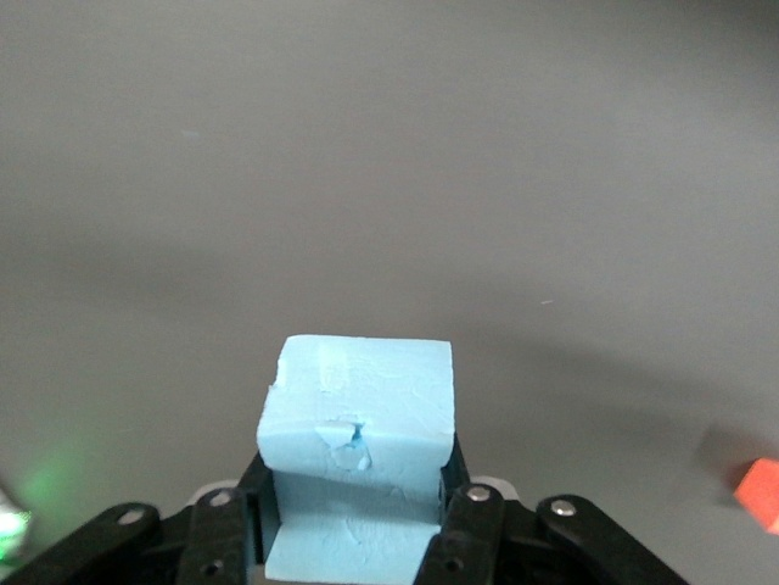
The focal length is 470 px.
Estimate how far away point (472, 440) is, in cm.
58.1
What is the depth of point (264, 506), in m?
0.13
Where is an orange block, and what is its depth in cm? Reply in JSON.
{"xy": [758, 488], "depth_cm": 58.4}
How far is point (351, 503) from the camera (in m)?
0.13
